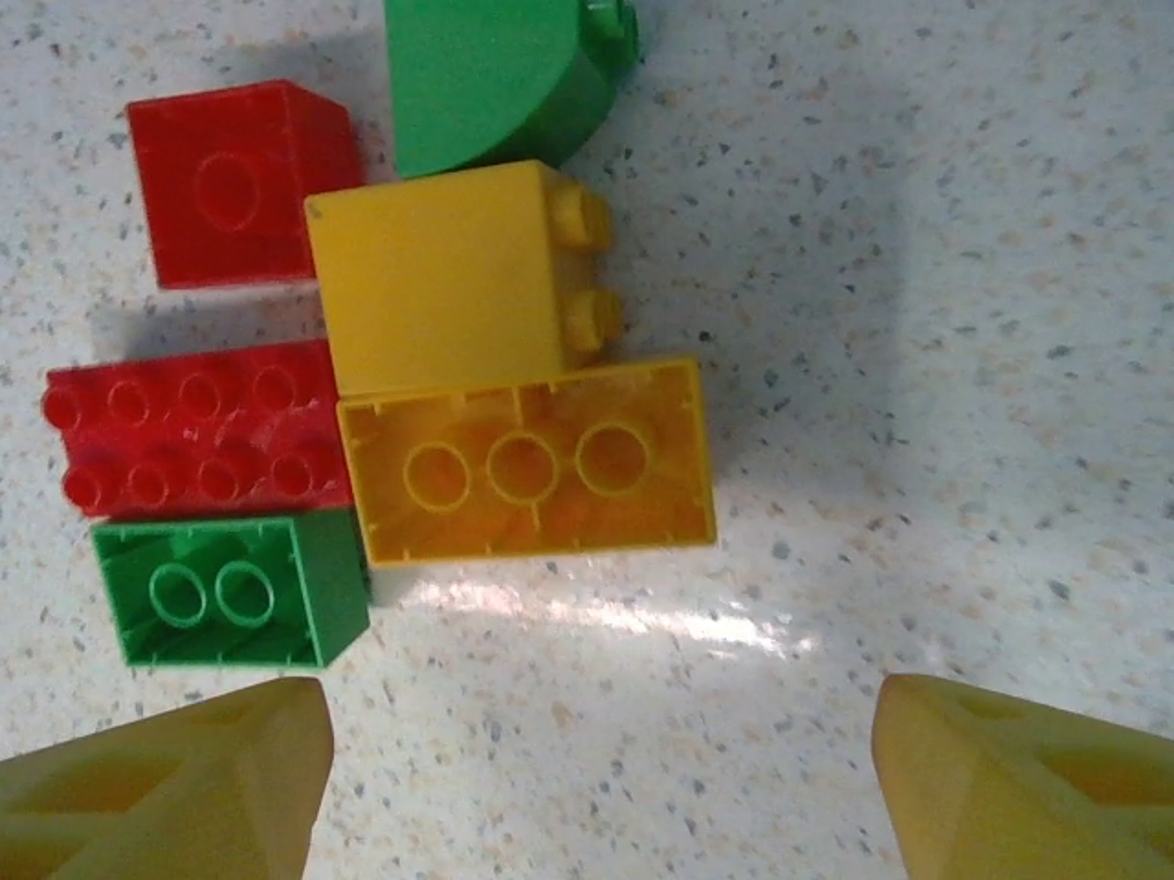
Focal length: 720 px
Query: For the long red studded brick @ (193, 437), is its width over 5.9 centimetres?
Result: no
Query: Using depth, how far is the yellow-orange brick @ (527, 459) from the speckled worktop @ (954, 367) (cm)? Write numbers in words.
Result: eight centimetres
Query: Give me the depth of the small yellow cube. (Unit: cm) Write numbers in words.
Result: eleven centimetres
